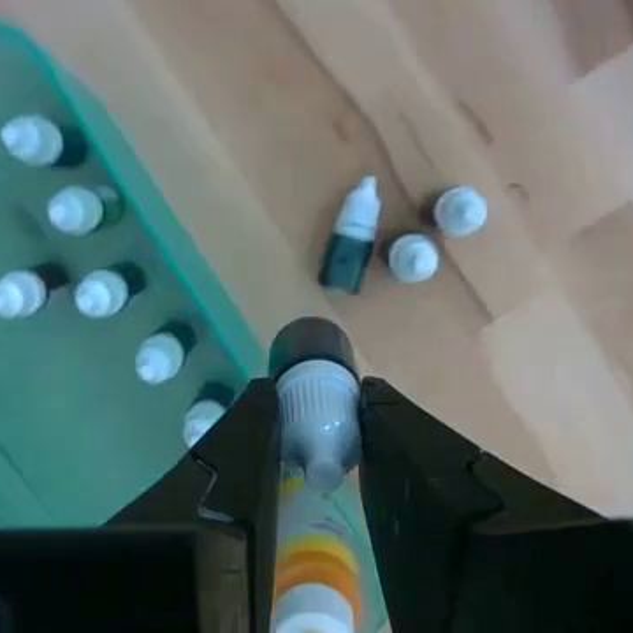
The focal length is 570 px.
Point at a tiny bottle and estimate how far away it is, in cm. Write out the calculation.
Position in the image: (48, 143)
Opposite edges: (43, 118), (43, 166)
Size in the image = 166 − 118 = 48 px
Physical size ≈ 1.8 cm
Distance from the camera = focal length × physical size ÷ size in the image = 570 × 1.8 ÷ 48 = 21.4 cm
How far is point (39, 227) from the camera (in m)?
0.258
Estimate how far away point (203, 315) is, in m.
0.261
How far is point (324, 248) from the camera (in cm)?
25.1
